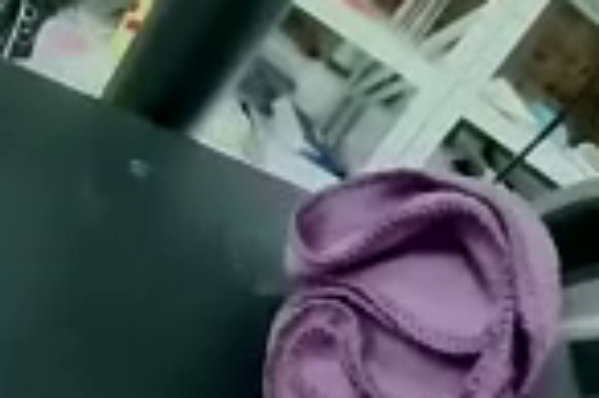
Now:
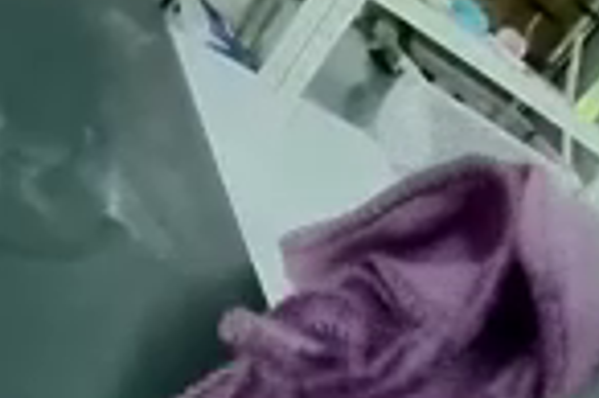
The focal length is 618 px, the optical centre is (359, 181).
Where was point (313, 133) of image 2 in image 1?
hidden
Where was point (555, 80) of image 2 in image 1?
out of view
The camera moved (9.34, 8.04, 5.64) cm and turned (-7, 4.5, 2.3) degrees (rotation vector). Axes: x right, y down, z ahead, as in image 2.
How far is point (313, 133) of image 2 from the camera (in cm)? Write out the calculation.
Same point in image 1: hidden, so can't triangulate
Estimated depth ≈ 118.6 cm
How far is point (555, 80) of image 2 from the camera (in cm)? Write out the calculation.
Same point in image 1: out of view, so can't triangulate
Estimated depth ≈ 212.5 cm
